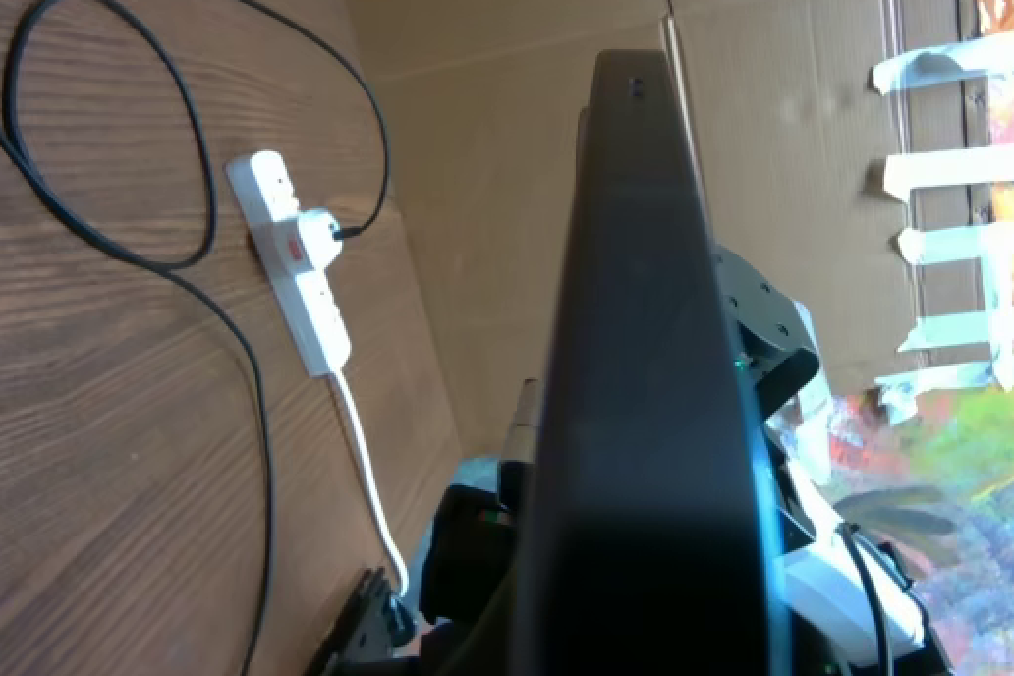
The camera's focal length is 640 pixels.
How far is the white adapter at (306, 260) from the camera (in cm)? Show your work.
Real span ≈ 20.3 cm
Opposite edges: (263, 152), (346, 360)
Span in the image = √((346 - 263)² + (360 - 152)²) = 224 px
Depth = focal length × real span / span in the image = 640 × 20.3 / 224 = 58.0 cm
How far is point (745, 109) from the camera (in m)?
0.887
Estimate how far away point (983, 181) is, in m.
0.898
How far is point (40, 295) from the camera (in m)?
0.335
